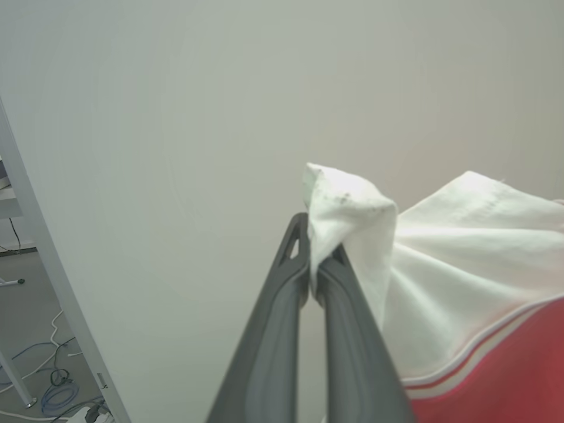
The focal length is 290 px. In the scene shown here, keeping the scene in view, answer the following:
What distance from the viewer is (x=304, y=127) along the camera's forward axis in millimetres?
353

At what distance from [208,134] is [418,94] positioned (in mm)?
264

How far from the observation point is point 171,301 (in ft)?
1.388

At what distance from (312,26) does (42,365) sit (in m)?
1.507

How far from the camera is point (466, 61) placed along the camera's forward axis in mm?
330

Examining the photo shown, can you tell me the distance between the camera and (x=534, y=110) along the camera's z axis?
0.349 m

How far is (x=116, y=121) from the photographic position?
352mm

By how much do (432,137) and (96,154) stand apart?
0.429 meters

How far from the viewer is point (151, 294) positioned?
42.1cm

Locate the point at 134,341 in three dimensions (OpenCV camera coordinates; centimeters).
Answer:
(-22.4, 19.7, 44.8)

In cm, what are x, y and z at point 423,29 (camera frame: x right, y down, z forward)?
(16.8, -21.7, 32.0)

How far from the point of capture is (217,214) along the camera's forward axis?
384mm

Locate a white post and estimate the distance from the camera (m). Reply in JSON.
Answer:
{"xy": [23, 200], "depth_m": 0.388}

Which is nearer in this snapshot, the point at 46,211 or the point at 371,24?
the point at 371,24

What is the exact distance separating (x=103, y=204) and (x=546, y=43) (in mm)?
603

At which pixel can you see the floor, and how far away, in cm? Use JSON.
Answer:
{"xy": [39, 302], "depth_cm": 163.5}

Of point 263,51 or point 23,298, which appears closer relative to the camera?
point 263,51

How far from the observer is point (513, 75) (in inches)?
13.22
